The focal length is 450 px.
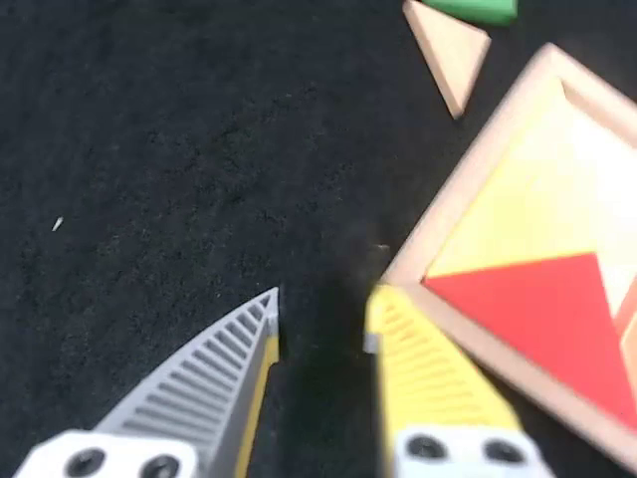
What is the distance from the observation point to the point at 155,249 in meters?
0.15

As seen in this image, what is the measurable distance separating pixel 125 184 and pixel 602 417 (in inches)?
7.39

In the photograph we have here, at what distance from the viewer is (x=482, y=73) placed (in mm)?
180

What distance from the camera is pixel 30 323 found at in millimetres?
147

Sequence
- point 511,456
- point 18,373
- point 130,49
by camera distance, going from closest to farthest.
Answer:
point 511,456 → point 18,373 → point 130,49

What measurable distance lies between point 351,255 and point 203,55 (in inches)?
3.61

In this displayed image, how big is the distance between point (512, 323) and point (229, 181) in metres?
0.11

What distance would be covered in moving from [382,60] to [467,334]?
0.11 meters

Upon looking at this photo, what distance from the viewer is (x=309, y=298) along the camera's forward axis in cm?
15.9

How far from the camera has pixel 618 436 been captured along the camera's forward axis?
0.531 ft

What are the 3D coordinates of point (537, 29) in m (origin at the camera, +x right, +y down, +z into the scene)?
(0.095, -0.084, 0.187)

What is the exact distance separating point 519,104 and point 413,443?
0.15m

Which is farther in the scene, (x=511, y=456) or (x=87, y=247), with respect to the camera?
(x=87, y=247)

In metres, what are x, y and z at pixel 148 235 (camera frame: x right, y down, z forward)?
(-0.055, 0.001, 0.156)

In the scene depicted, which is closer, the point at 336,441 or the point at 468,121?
the point at 336,441

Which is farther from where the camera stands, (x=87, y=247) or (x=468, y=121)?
(x=468, y=121)

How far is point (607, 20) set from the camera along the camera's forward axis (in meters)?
0.19

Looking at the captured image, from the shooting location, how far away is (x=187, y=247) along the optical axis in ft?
0.51

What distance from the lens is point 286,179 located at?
164 millimetres

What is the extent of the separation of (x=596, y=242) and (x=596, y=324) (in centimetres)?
3.1

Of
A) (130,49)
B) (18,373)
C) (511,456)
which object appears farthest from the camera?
(130,49)

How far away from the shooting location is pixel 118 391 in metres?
0.15

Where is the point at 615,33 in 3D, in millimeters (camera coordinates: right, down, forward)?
(132, -86, 194)
